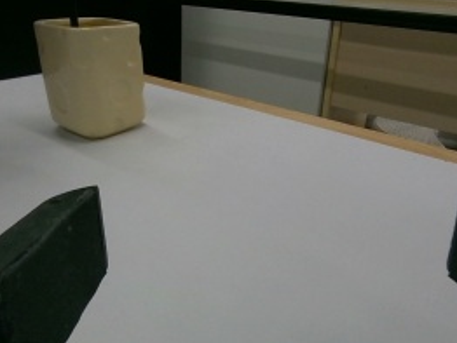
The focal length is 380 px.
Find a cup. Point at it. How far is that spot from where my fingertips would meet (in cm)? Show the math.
Where the fingertips would meet: pixel (273, 199), depth ~ 11.2 cm
Cup: pixel (91, 51), depth ~ 34.9 cm
Ahead = object depth - fingertip depth = 34.9 - 11.2 = 23.7 cm
Right of the fingertips ~ -14.9 cm
Down from the fingertips ~ -12.3 cm
Straight-line distance = sqrt(ahead**2 + right**2 + down**2) = sqrt(23.7**2 + (-14.9)**2 + (-12.3)**2) = 30.6 cm
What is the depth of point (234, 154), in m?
0.377
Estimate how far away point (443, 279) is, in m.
0.226
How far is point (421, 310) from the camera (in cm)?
20.3
